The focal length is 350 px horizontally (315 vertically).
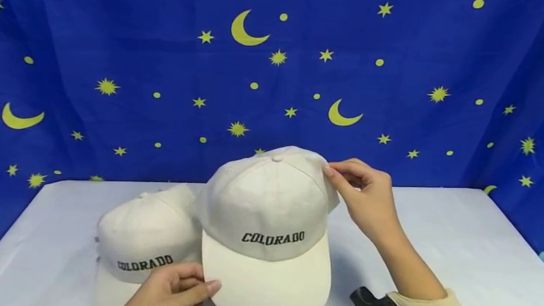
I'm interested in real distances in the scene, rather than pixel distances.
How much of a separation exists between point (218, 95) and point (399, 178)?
1.519 ft

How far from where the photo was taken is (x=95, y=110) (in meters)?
0.651

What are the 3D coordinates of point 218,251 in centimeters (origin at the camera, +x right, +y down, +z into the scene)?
(-7.1, 14.4, 46.8)

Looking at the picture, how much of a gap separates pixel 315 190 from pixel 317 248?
0.107 m

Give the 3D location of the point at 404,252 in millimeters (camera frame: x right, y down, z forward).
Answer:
(159, 133, 439)

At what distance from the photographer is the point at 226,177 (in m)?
0.459

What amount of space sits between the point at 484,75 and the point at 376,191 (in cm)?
38.3

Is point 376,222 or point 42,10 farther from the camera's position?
point 42,10

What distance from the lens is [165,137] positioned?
729mm

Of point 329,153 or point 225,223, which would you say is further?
point 329,153

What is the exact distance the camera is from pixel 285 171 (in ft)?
1.444

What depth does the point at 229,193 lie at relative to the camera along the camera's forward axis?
44.2 cm

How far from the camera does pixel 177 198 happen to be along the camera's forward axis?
1.746ft

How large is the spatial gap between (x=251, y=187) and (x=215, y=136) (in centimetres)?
33.4

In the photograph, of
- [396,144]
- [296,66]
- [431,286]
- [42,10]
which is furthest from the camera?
[396,144]

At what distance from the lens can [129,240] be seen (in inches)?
19.48

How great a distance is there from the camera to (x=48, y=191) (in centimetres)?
74.8

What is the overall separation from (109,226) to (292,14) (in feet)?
1.575

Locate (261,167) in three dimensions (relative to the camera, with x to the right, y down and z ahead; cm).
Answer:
(-1.3, 2.0, 44.3)

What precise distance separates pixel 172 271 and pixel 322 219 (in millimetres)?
209

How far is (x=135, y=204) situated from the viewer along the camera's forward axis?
52.2cm

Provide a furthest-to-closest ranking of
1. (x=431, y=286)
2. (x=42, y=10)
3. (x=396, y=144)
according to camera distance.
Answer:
(x=396, y=144) → (x=42, y=10) → (x=431, y=286)

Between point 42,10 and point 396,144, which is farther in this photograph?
point 396,144
